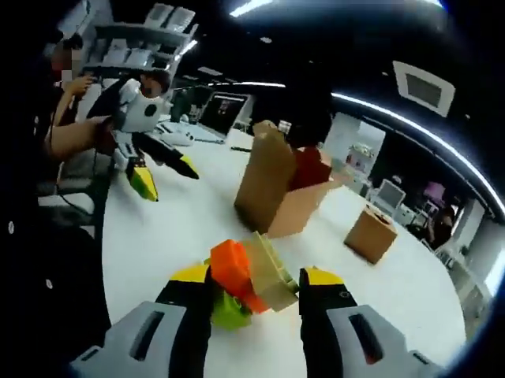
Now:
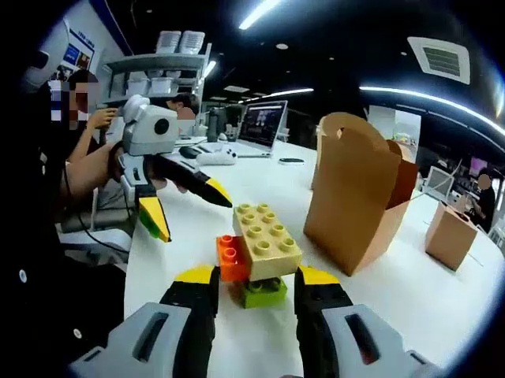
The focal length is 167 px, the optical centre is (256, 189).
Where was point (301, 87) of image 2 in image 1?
[274, 81]
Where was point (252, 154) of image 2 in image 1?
[207, 139]
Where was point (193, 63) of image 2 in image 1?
[175, 40]
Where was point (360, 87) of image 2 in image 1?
[332, 94]
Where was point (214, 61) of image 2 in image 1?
[195, 40]
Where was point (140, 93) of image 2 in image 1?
[117, 61]
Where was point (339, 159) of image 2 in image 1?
[262, 153]
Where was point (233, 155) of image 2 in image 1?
[191, 138]
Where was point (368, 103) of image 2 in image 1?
[336, 109]
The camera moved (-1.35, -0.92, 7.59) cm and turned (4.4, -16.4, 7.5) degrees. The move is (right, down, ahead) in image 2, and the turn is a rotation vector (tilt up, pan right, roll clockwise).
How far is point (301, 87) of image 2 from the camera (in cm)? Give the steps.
Same point in image 1: (274, 81)
Lens distortion: too large to triangulate
Estimated depth ≈ 440.2 cm
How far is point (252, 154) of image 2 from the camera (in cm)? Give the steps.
Same point in image 1: (207, 139)
Lens distortion: small
Without the rotation = (207, 139) rotated by (-4.4, 16.4, -7.5) degrees = (252, 158)
Disparity in y = 158 − 154 = 4 px, too small to triangulate
Estimated depth ≈ 66.5 cm
